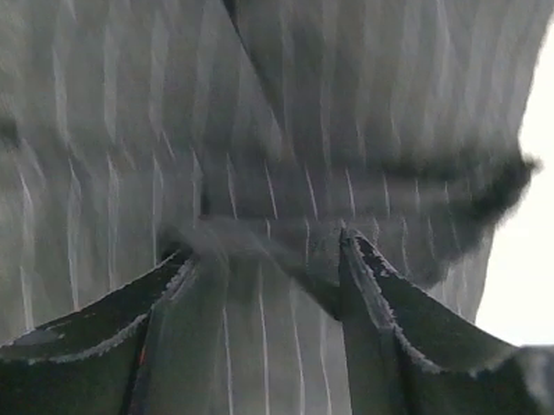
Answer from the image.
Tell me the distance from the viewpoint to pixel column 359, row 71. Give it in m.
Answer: Around 0.17 m.
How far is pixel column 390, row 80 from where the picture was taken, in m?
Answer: About 0.17 m from the camera.
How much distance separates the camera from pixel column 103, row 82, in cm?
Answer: 15 cm.
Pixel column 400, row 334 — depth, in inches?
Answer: It's 3 in away.
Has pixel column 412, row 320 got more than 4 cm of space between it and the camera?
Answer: yes
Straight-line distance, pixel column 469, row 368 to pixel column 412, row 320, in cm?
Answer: Roughly 4 cm.
